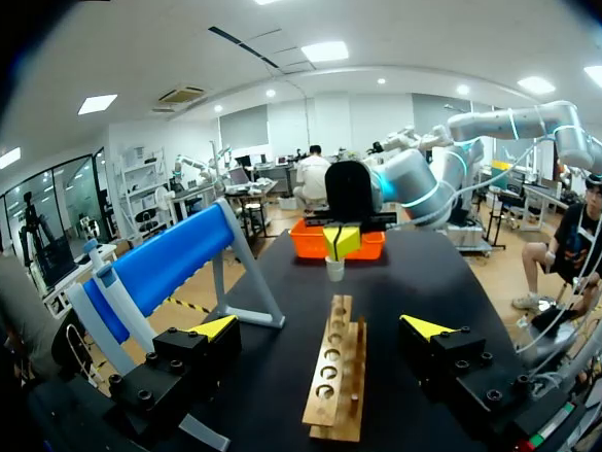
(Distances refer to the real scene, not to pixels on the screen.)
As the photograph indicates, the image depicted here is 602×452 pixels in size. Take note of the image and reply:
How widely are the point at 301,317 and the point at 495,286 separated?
1954mm

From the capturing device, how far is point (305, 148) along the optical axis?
17.867ft

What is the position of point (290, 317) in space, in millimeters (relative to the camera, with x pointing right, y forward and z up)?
(-25, 451, -201)

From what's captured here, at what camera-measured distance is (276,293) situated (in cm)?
54.0

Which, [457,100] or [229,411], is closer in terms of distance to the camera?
[229,411]

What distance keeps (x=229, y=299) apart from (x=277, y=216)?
3290 millimetres

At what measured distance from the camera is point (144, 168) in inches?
146.68

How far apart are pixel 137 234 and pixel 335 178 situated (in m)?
4.37

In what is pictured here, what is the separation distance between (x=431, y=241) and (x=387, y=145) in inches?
51.94

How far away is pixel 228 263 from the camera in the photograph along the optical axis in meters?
2.37

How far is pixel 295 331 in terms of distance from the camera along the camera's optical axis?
0.41 meters

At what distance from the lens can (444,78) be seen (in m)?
2.74

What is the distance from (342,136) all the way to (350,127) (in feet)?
1.01

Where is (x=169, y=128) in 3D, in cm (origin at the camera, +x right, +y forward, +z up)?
(-320.7, 420.3, 239.1)

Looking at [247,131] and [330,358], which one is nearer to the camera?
[330,358]

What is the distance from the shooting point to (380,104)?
14.610ft

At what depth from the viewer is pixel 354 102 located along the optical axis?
15.083 ft

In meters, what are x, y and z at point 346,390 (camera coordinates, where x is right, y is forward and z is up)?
(0.061, 0.245, -0.237)

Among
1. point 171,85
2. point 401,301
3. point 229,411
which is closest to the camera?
point 229,411

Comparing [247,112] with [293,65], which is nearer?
[293,65]

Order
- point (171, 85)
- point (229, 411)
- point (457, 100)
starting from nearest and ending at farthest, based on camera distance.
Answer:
point (229, 411), point (171, 85), point (457, 100)

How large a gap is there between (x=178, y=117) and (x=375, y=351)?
18.806 feet

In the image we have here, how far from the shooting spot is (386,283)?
1.715ft
